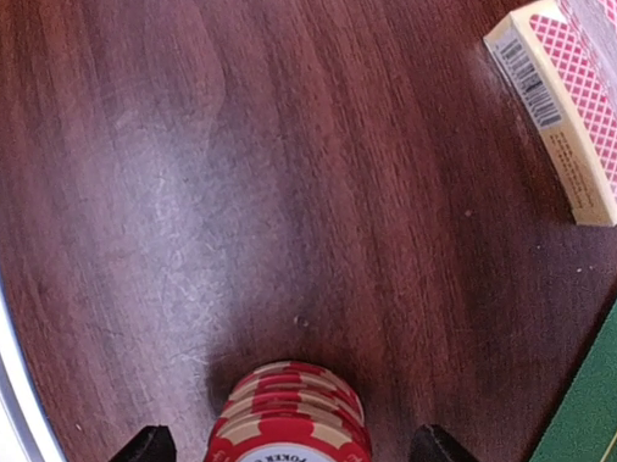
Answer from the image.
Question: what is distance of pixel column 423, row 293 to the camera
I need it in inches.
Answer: Pixel column 423, row 293 appears at a camera distance of 4.5 in.

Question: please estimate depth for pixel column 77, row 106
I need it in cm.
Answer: The estimated depth of pixel column 77, row 106 from the camera is 11.4 cm.

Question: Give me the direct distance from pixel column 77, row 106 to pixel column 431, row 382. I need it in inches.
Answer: The Euclidean distance from pixel column 77, row 106 to pixel column 431, row 382 measures 5.5 in.

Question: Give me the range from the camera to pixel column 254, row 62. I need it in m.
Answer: In this image, the depth of pixel column 254, row 62 is roughly 0.112 m.

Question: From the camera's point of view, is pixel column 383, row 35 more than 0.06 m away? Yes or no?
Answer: yes

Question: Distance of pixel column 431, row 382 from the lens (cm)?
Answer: The range from the camera to pixel column 431, row 382 is 11.5 cm.

